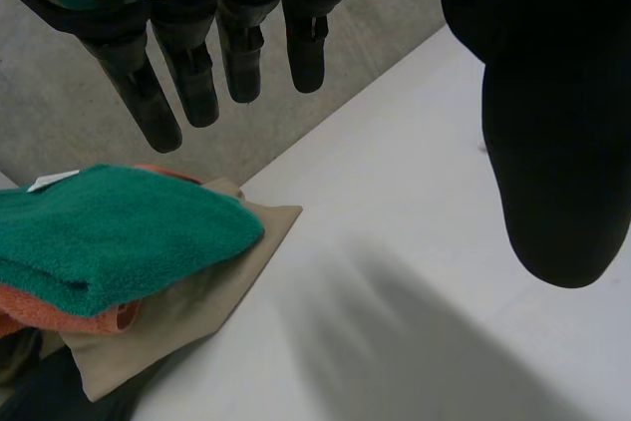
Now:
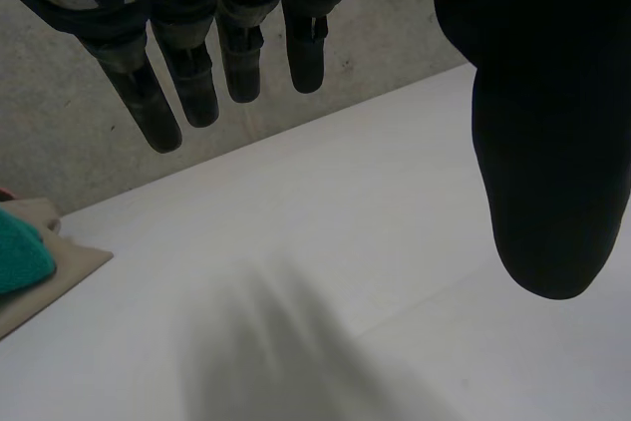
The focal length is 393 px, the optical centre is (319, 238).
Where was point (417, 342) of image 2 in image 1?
out of view
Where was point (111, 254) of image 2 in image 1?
[300, 208]
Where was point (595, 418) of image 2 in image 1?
out of view
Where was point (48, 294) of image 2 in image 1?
[267, 250]
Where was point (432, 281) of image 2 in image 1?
out of view
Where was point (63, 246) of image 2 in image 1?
[261, 209]
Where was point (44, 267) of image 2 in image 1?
[257, 228]
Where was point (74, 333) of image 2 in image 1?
[310, 273]
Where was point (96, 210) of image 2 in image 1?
[254, 182]
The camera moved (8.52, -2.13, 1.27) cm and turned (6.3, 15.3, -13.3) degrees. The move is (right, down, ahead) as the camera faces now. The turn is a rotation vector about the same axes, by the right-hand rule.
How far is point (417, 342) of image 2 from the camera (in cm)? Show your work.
Same point in image 1: out of view, so can't triangulate
Depth by eye ≈ 21.0 cm
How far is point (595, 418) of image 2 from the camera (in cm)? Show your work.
Same point in image 1: out of view, so can't triangulate
Depth by eye ≈ 15.4 cm
